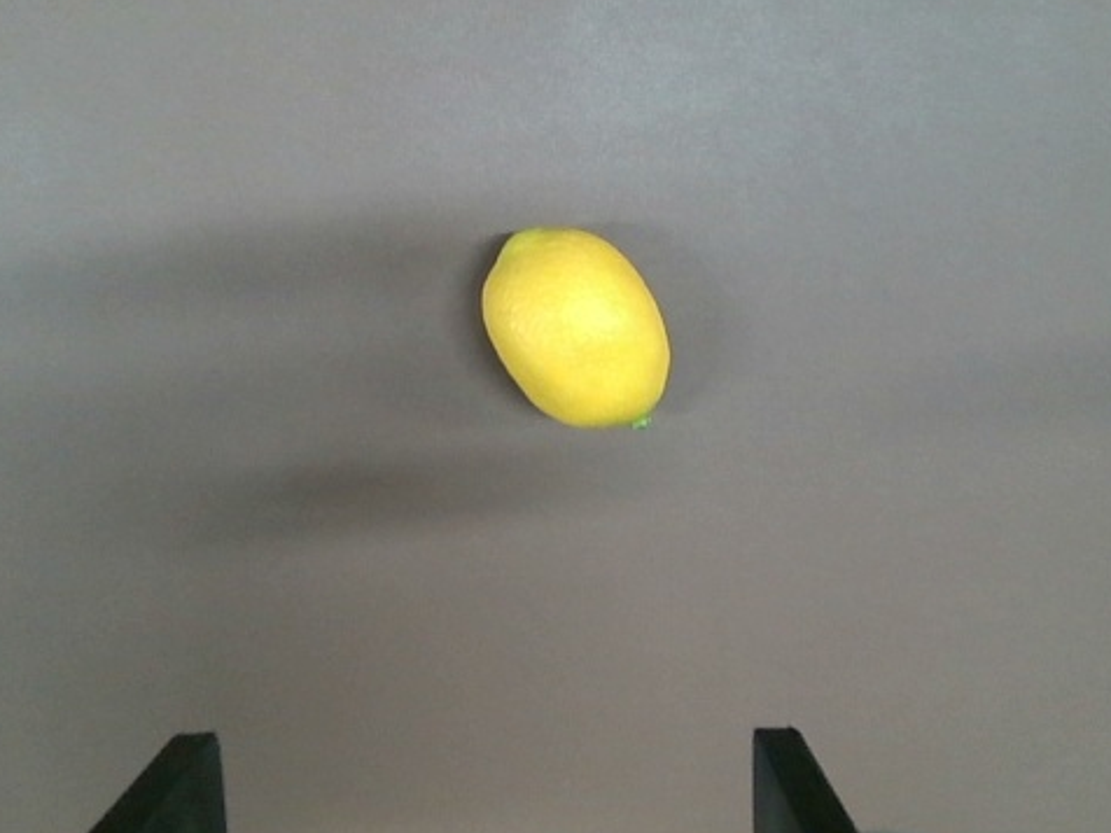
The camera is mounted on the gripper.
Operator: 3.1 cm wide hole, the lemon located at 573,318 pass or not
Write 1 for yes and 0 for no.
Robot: 0
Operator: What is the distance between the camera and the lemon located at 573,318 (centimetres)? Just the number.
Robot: 33
